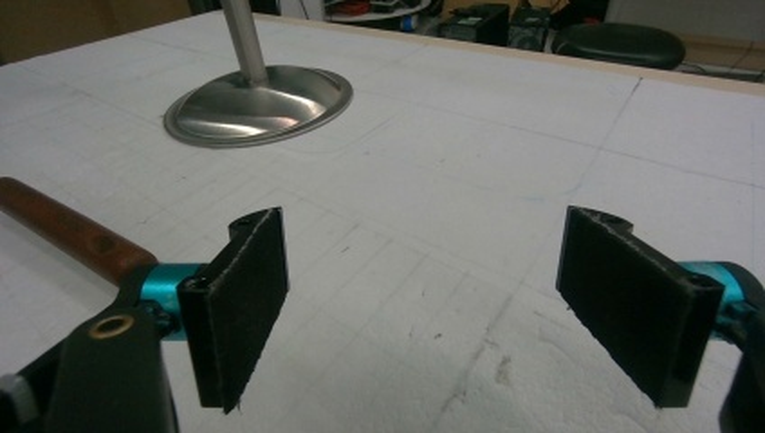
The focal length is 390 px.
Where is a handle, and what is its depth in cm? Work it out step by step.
Position in the image: (105, 251)
Edges: (61, 249), (81, 215)
Size in the image = √((81 - 61)² + (249 - 215)²) = 39 px
Real size ≈ 1.7 cm
Depth = focal length · real size / size in the image = 390 · 1.7 / 39 = 17.0 cm
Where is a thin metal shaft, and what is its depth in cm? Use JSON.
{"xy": [248, 46], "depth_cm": 28.4}
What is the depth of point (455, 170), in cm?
22.5
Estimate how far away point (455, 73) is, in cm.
34.2
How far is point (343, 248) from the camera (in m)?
0.181
